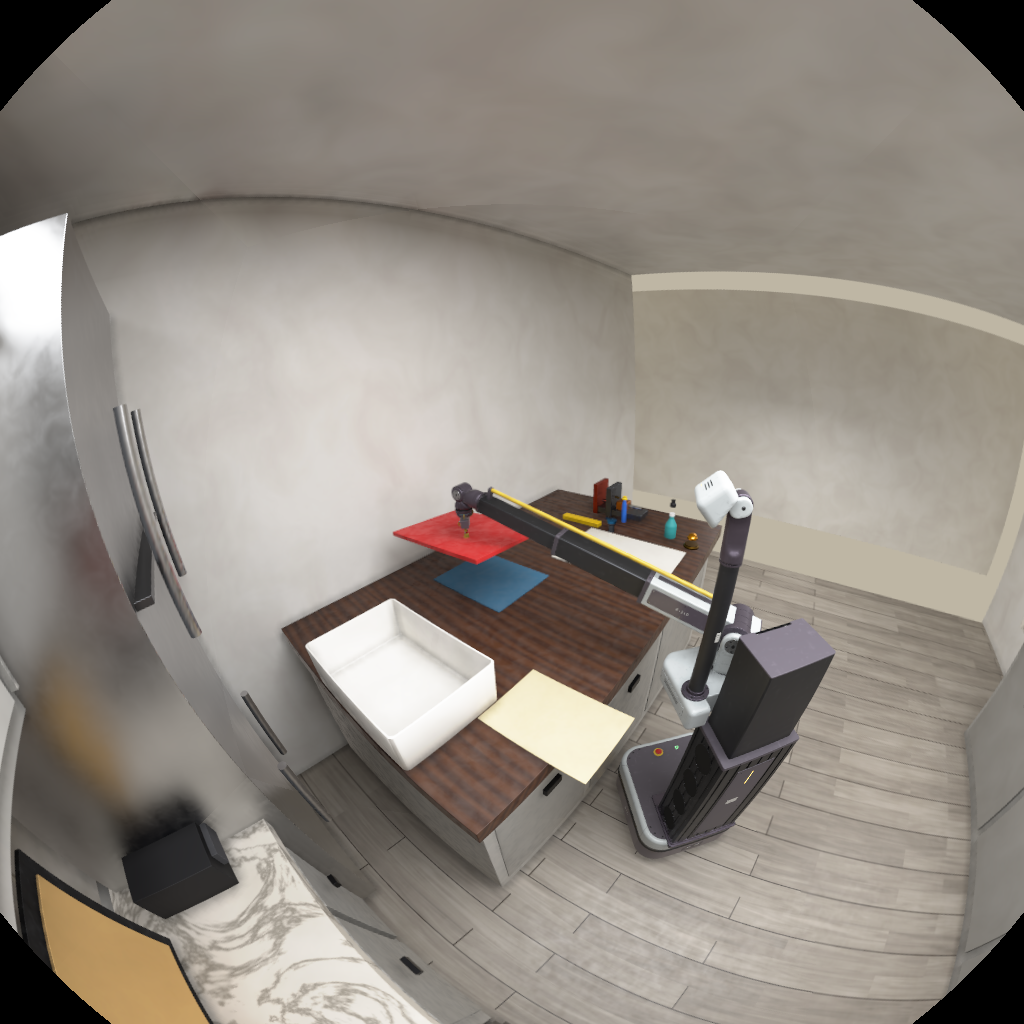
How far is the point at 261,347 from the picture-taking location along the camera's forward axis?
4.020ft

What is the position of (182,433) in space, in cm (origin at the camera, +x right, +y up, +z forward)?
(-121.2, 28.9, 106.3)

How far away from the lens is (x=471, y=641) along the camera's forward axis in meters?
1.46

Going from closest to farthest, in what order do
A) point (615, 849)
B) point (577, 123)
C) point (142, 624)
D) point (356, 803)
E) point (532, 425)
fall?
1. point (142, 624)
2. point (577, 123)
3. point (615, 849)
4. point (356, 803)
5. point (532, 425)

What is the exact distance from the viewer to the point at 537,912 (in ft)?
3.35

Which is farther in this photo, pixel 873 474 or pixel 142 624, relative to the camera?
pixel 873 474

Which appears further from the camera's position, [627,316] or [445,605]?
[627,316]

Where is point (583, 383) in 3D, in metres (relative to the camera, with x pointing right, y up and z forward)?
(0.576, 1.035, 3.006)

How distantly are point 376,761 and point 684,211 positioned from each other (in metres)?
3.15

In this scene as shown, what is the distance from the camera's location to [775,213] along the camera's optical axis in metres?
1.28

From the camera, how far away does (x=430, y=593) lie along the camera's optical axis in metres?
1.78

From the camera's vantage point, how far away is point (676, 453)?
4.97 meters

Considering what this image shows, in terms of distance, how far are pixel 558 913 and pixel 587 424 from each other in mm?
3264

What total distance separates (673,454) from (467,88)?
16.329 ft

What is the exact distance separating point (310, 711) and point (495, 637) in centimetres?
116.6

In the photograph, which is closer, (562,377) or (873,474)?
(562,377)

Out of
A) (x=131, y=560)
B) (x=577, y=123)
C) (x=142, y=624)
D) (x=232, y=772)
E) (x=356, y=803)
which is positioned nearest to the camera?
(x=142, y=624)

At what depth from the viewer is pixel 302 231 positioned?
1179mm

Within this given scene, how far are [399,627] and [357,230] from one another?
1763 mm

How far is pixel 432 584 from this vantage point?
1.86 m

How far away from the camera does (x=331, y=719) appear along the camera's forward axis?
180.2 cm

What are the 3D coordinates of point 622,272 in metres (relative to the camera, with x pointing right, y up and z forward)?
(1.062, 2.303, 3.181)

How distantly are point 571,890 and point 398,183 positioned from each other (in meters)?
3.12
